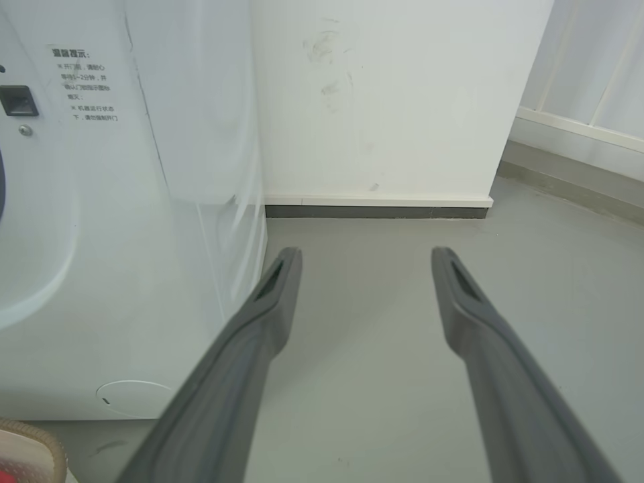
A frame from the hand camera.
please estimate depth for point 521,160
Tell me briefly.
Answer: The z-distance from the camera to point 521,160 is 131.3 centimetres.
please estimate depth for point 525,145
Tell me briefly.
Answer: The z-distance from the camera to point 525,145 is 145.3 centimetres.
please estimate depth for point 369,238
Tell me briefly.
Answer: The z-distance from the camera to point 369,238 is 95.0 centimetres.
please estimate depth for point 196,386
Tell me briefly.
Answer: The z-distance from the camera to point 196,386 is 7.1 centimetres.
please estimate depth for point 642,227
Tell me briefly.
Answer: The z-distance from the camera to point 642,227 is 99.6 centimetres.
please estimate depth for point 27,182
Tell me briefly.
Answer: The z-distance from the camera to point 27,182 is 30.5 centimetres.
